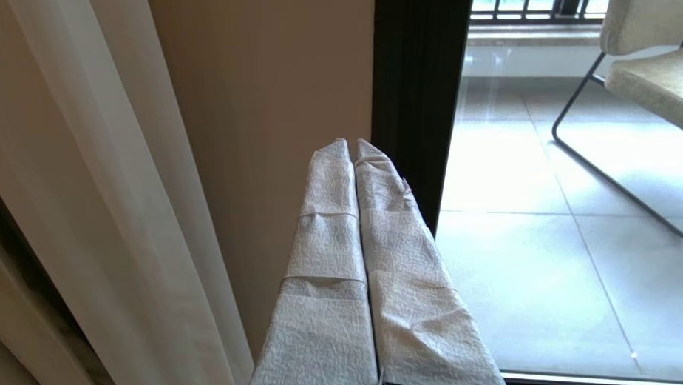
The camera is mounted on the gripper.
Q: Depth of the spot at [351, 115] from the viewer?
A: 0.500 metres
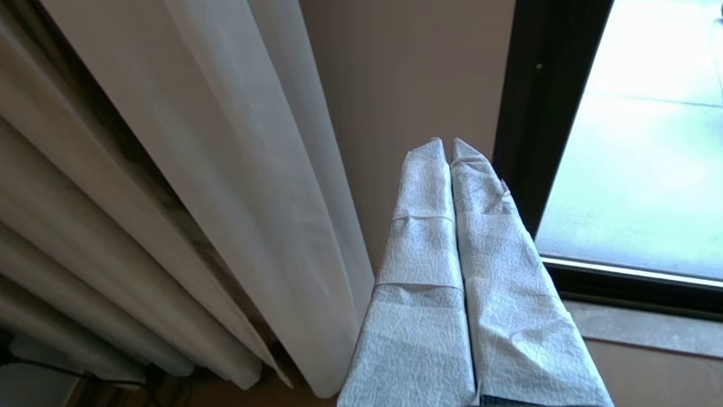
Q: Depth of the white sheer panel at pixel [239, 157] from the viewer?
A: 0.396 metres
